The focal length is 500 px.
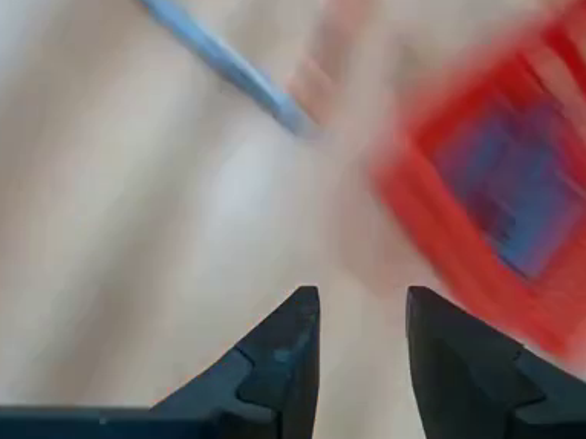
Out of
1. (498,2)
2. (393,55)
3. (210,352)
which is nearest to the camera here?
(210,352)

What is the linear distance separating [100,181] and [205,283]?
0.055m

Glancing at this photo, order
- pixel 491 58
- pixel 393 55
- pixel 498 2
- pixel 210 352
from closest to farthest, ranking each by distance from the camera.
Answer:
pixel 210 352, pixel 491 58, pixel 393 55, pixel 498 2

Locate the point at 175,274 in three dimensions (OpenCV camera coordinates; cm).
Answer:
(-4.5, 2.1, 19.3)

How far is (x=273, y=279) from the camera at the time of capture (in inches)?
8.11

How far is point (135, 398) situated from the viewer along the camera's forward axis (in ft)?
0.595

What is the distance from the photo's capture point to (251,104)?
216 mm

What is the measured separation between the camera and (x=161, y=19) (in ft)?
0.683

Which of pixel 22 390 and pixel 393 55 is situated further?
pixel 393 55

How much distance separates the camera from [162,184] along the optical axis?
198 mm

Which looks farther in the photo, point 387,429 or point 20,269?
point 387,429

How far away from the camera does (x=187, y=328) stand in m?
0.191

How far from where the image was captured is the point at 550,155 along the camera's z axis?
0.259 m

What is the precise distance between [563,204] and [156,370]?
21.6cm

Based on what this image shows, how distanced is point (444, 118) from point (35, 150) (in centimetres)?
17.2

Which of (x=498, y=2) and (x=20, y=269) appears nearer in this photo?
(x=20, y=269)

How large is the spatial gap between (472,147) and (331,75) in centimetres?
7.9

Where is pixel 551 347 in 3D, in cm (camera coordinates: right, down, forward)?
(9.7, 4.8, 17.8)

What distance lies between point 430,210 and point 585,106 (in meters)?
0.143

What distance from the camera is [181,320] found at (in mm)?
191

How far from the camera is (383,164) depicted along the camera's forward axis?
232mm

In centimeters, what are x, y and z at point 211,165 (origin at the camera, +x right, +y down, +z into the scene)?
(-3.3, -2.2, 20.5)

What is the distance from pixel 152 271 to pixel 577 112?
23.6 centimetres
